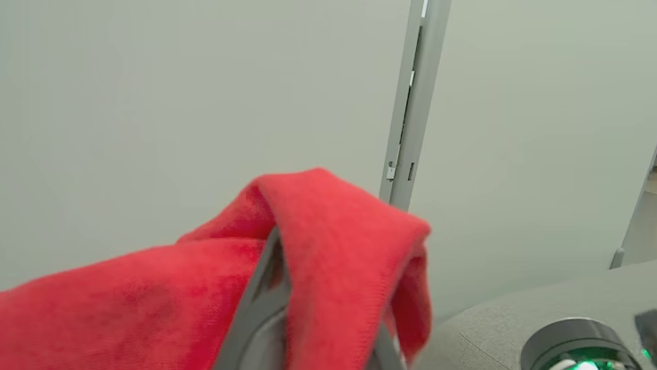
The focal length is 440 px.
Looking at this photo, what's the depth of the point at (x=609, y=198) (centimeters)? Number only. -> 124.3
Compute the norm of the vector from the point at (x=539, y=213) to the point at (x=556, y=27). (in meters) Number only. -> 0.419
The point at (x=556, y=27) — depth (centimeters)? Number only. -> 94.6
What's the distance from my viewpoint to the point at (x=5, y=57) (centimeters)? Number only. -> 46.8
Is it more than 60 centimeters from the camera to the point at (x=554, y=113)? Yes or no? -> yes
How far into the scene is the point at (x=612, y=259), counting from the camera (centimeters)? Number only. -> 134.6
